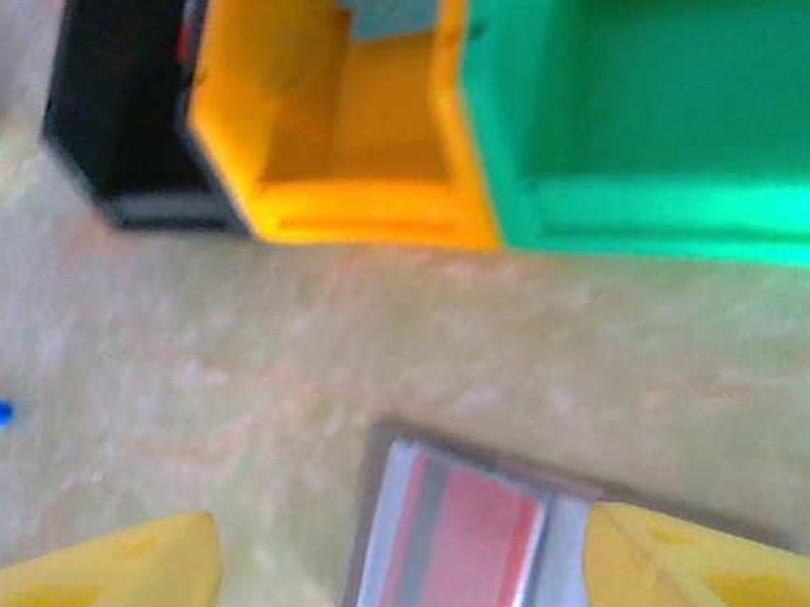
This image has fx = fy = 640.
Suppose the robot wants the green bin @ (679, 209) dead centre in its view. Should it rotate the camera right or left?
right
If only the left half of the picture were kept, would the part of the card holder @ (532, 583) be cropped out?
yes
